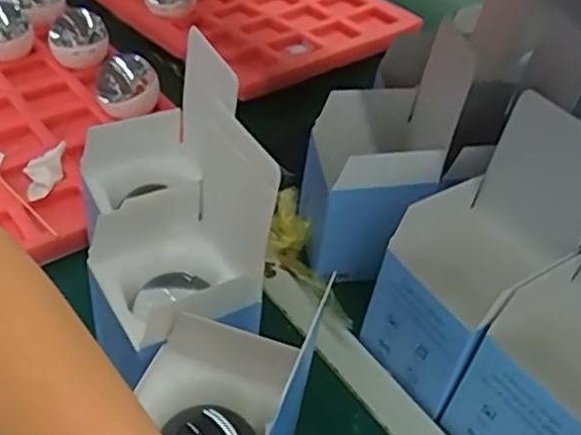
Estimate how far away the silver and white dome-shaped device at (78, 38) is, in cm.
92.1
